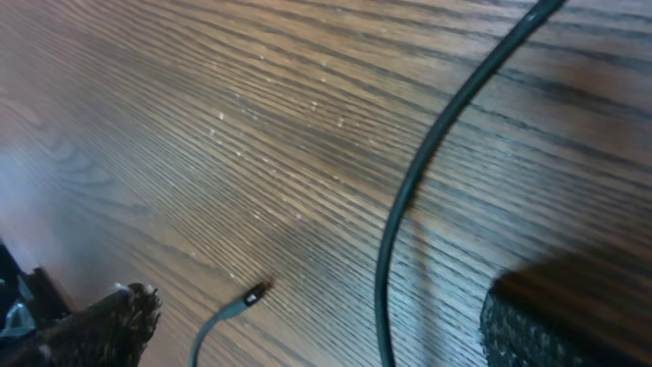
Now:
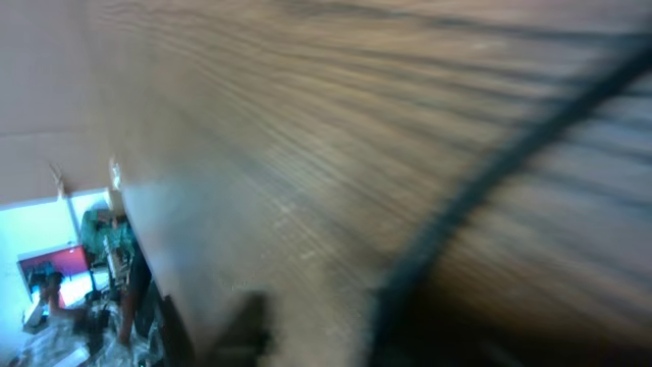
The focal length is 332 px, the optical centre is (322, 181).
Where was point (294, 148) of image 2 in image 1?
[232, 57]
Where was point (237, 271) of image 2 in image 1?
[156, 195]
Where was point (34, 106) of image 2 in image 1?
out of view
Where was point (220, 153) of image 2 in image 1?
[144, 75]
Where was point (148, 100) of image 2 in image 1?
[35, 28]
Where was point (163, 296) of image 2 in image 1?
[38, 265]
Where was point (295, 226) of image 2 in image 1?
[228, 129]
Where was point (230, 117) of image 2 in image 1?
[161, 37]
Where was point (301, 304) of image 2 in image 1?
[228, 201]
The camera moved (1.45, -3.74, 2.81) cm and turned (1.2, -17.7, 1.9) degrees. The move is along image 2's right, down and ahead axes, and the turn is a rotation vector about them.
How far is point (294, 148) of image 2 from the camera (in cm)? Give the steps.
In image 1: (232, 57)
Lens distortion: small
Corrected for the turn = (232, 57) rotated by (-1.2, 17.7, -1.9) degrees = (333, 70)
Shift in y = 70 - 148 = -78 px
Pixels from centre = 70 - 181 = -111 px
Depth = (focal length × move down - pixels from centre × move ahead) / shift = (332 × (-3.74) - (-111) × 2.81) / (-78) = (-1241.68 - (-311.91)) / (-78) = -929.77 / (-78) = 11.9 cm
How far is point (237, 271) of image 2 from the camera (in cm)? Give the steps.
In image 1: (156, 195)
Lens distortion: small
Corrected for the turn = (156, 195) rotated by (-1.2, 17.7, -1.9) degrees = (271, 204)
Shift in y = 204 - 271 = -67 px
Pixels from centre = 204 - 181 = 23 px
Depth = (focal length × move down - pixels from centre × move ahead) / shift = (332 × (-3.74) - 23 × 2.81) / (-67) = (-1241.68 - 64.63) / (-67) = -1306.31 / (-67) = 19.5 cm
